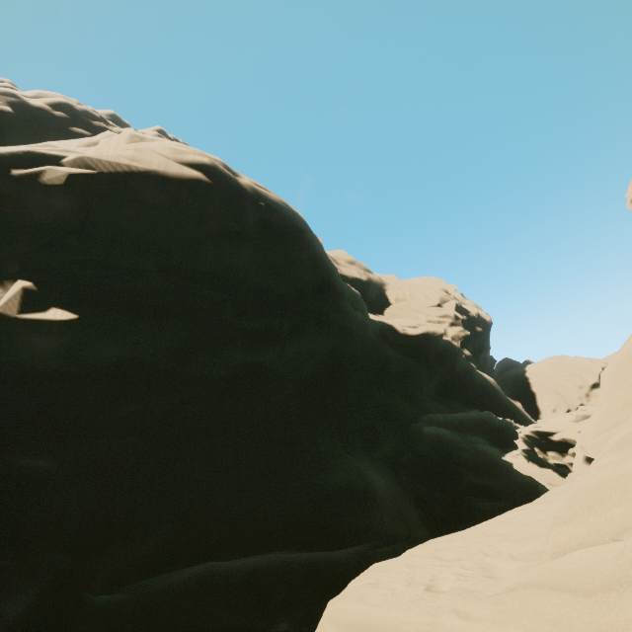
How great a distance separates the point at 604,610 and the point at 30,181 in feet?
84.4

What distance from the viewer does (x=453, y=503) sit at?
79.8 ft

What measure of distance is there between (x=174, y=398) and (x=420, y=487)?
2128 centimetres

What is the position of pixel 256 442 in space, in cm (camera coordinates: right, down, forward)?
(-379, 805, 2005)

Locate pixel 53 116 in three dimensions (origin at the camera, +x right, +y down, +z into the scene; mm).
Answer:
(-31373, -23928, 37812)

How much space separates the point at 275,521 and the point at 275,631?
5359mm

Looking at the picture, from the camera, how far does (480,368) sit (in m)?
58.2

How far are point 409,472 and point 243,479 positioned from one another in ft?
50.7

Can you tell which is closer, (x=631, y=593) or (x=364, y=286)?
(x=631, y=593)

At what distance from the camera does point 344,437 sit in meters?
25.5

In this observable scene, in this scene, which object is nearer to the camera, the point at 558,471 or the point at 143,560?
the point at 143,560

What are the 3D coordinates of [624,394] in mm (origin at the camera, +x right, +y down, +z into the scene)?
(6310, 1605, 6461)

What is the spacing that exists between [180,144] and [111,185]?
9.81 m

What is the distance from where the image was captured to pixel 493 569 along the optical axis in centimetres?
470

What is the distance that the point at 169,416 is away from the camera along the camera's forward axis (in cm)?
1769

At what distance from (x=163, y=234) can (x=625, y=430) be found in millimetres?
24020

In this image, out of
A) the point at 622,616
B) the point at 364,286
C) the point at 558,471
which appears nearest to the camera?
the point at 622,616

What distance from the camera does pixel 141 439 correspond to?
1664cm

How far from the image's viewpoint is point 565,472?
17734mm

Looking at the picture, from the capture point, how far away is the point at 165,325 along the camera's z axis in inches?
740

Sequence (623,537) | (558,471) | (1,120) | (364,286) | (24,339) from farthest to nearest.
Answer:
(364,286), (1,120), (558,471), (24,339), (623,537)

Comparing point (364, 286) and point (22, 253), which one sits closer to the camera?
point (22, 253)

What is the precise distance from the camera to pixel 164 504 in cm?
1554
